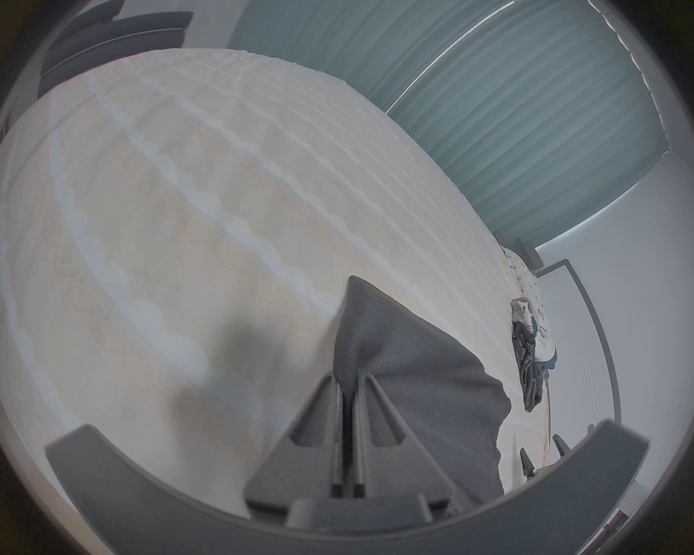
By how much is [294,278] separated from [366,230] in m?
0.104

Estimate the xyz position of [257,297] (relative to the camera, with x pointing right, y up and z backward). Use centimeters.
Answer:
(-5.2, -1.2, -10.3)

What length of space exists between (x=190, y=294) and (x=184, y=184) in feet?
0.275

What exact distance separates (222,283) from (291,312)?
0.044 metres

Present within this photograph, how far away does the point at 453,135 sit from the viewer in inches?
39.09

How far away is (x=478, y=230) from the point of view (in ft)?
2.309

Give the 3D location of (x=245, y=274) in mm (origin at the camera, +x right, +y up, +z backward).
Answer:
(-60, 2, -105)

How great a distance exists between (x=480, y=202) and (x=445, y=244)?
1380 millimetres

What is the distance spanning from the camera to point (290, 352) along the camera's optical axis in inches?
3.96

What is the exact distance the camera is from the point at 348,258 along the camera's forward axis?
0.162 m

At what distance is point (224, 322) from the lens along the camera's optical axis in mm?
86

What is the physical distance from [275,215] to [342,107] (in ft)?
1.589

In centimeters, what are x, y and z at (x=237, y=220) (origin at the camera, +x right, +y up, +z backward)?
(-7.4, 3.9, -11.4)

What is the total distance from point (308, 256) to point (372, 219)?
0.107 m

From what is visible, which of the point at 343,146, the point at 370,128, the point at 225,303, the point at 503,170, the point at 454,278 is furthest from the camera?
the point at 503,170

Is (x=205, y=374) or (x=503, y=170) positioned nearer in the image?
(x=205, y=374)

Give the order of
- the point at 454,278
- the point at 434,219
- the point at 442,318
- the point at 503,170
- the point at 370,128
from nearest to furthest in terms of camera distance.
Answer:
the point at 442,318 < the point at 454,278 < the point at 434,219 < the point at 370,128 < the point at 503,170

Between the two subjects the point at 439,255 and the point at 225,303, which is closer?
the point at 225,303

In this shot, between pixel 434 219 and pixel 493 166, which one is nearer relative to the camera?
pixel 434 219

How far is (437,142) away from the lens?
1.071 metres

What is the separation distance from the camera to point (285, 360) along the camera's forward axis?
9.7 cm

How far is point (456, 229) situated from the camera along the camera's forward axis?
443 millimetres

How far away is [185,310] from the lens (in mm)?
76
